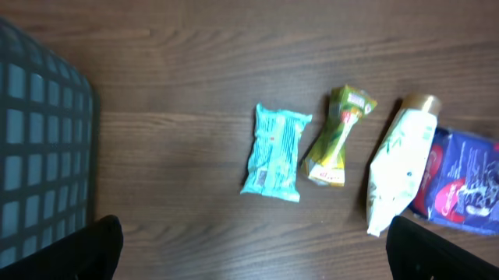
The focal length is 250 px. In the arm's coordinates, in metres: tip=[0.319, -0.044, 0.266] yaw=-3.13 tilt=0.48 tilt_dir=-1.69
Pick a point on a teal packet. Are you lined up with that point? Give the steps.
Teal packet: at (279, 127)
Spot straight below the gripper: (235, 167)
Error right in the picture: about 0.059 m
Error up in the picture: about 0.057 m
Picture right, in the arm's axes = (cos(yaw), sin(yaw)) = (cos(-3.13), sin(-3.13)) = (-1.000, -0.012)
Picture up, in the arm's axes = (-sin(yaw), cos(yaw)) = (0.012, -1.000)
Move = error right * picture right + error up * picture up = 0.059 * (-1.000, -0.012) + 0.057 * (0.012, -1.000) = (-0.058, -0.058) m
Target = tip + move = (0.319, -0.044) + (-0.058, -0.058) = (0.261, -0.102) m
Length of the move = sqrt((-0.058)^2 + (-0.058)^2) = 0.082 m
Lined up (within 0.02 m)? 0.082 >= 0.02, so no
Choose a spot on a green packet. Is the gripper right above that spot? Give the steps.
Green packet: at (352, 104)
Spot straight below the gripper: (235, 167)
Error right in the picture: about 0.145 m
Error up in the picture: about 0.085 m
Picture right, in the arm's axes = (cos(yaw), sin(yaw)) = (cos(-3.13), sin(-3.13)) = (-1.000, -0.012)
Picture up, in the arm's axes = (-sin(yaw), cos(yaw)) = (0.012, -1.000)
Move = error right * picture right + error up * picture up = 0.145 * (-1.000, -0.012) + 0.085 * (0.012, -1.000) = (-0.144, -0.087) m
Target = tip + move = (0.319, -0.044) + (-0.144, -0.087) = (0.175, -0.131) m
Length of the move = sqrt((-0.144)^2 + (-0.087)^2) = 0.168 m
Lined up (within 0.02 m)? 0.168 >= 0.02, so no
